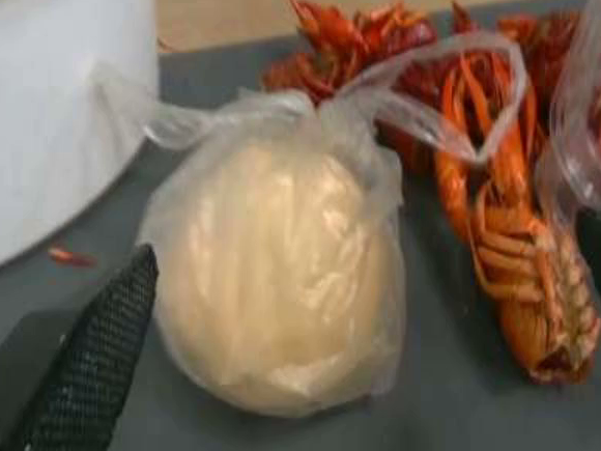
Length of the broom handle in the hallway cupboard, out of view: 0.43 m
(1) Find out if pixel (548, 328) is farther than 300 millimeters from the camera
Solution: No
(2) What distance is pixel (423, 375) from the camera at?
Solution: 171 millimeters
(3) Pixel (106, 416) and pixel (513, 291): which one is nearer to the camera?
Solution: Pixel (106, 416)
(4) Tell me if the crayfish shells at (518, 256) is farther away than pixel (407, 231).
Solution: No
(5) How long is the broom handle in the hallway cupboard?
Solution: The broom handle is 0.43 m long.
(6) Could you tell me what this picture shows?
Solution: A pale, round item in a knotted clear plastic bag sits on a dark grey surface, with reddish-orange crayfish behind and to the right of it, part of a white object at the upper left, and a black textured gripper finger at the lower left.
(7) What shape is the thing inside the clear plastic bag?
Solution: It is roughly round, like a slightly flattened ball.
